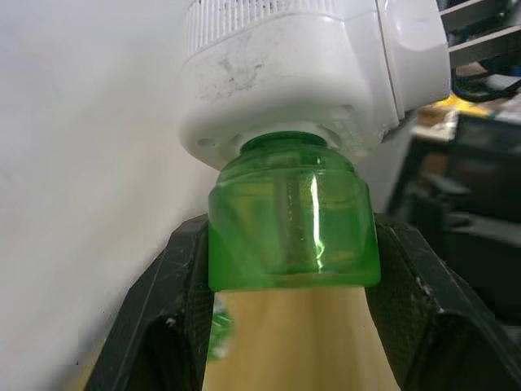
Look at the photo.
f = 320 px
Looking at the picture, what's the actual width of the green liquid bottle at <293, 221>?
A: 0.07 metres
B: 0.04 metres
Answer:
B
